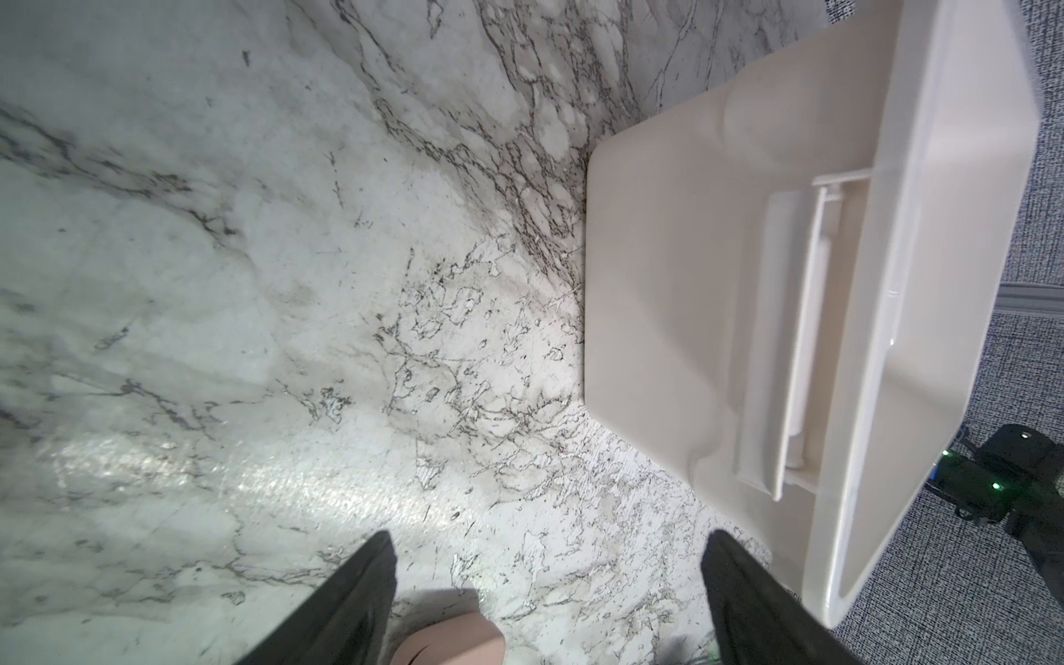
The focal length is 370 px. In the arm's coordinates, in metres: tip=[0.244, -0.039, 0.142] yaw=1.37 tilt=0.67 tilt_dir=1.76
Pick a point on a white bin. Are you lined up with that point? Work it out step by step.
White bin: pixel (803, 211)
Spot straight below the gripper: (392, 393)
Error right in the picture ≈ 0.076 m
Error up in the picture ≈ 0.081 m
Picture right, in the arm's axes = (cos(yaw), sin(yaw)) = (cos(1.37), sin(1.37)) = (0.199, 0.980)
Picture up, in the arm's axes = (-sin(yaw), cos(yaw)) = (-0.980, 0.199)
Move = error right × picture right + error up × picture up = 0.076 × (0.199, 0.980) + 0.081 × (-0.980, 0.199) = (-0.064, 0.091) m
New position = tip + move = (0.244, -0.039) + (-0.064, 0.091) = (0.180, 0.052) m
Length of the move = √((-0.064)² + 0.091²) = 0.111 m
Lined up (within 0.02 m)? 0.111 ≥ 0.02, so no
